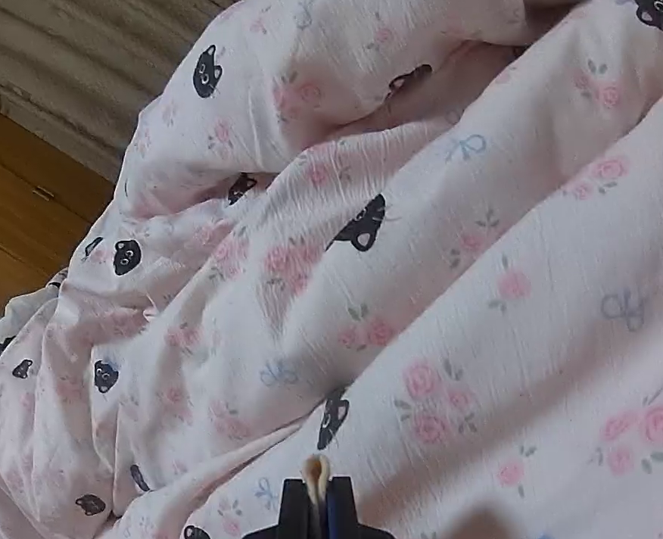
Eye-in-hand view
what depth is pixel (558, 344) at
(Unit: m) Looks like 0.132 metres.
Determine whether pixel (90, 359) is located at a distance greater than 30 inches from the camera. No
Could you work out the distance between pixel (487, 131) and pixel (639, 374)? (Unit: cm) About 9.9 centimetres apart.
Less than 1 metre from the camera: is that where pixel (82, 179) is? No
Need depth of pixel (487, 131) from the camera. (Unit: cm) Pixel (487, 131) sits about 16.2 centimetres away.
